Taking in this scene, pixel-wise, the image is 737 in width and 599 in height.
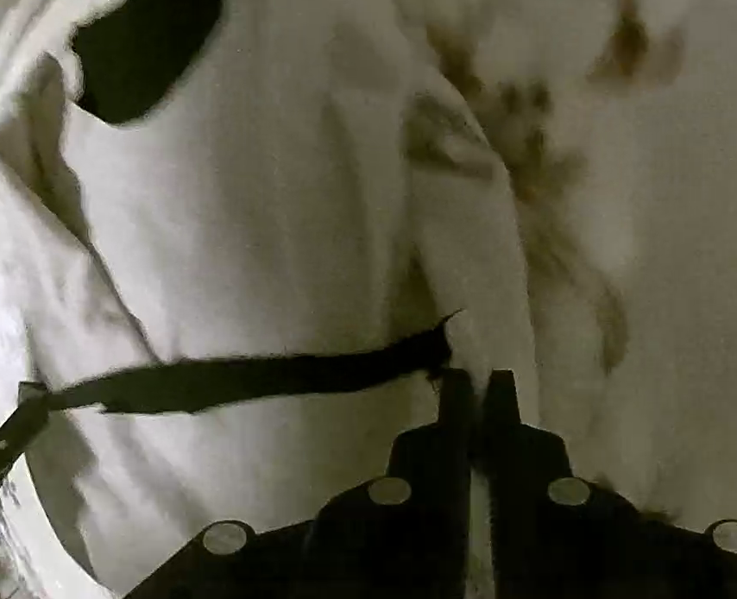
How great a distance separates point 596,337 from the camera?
15.2cm

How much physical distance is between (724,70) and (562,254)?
7.6cm

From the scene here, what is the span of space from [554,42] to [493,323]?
0.092 m

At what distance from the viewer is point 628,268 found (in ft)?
0.479

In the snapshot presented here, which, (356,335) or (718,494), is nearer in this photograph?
(718,494)

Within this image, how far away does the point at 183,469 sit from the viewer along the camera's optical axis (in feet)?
0.804

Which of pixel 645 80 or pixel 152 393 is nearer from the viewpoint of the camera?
pixel 645 80

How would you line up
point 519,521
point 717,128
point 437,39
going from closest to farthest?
point 519,521, point 717,128, point 437,39

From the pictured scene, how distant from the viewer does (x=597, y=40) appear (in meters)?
0.145

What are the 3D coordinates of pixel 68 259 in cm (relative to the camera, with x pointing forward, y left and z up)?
(28.8, 18.0, 1.9)

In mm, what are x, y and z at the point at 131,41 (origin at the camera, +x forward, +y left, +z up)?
(275, 148, 144)

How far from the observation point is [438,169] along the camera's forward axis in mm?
174

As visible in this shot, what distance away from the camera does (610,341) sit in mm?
150

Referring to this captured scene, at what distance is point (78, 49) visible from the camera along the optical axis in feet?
1.031

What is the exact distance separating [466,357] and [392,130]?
80 mm

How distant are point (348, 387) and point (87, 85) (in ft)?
0.866

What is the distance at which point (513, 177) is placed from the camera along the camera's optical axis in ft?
0.540

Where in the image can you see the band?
(257, 375)

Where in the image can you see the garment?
(240, 198)
